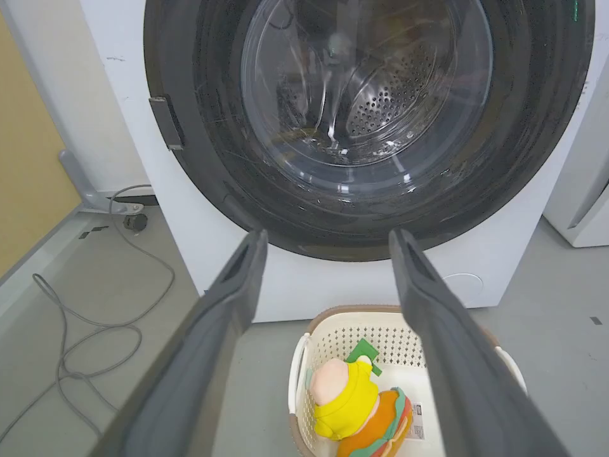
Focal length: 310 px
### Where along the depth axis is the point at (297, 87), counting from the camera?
40.5 centimetres

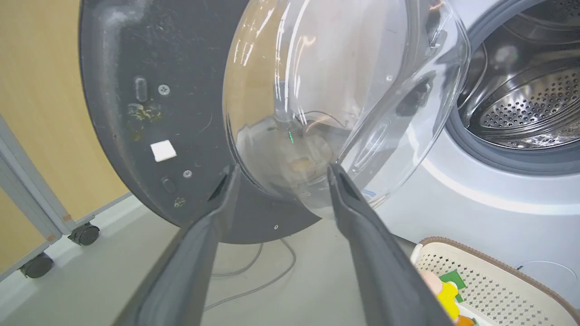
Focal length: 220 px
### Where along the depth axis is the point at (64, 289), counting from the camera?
54.1 centimetres

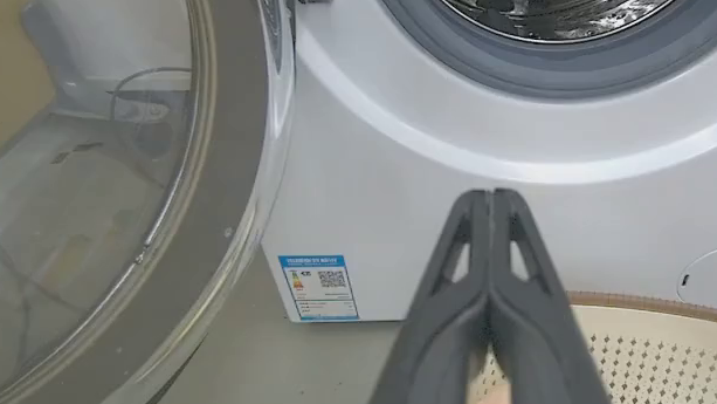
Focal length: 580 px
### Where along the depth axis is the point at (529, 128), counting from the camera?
49.1 centimetres

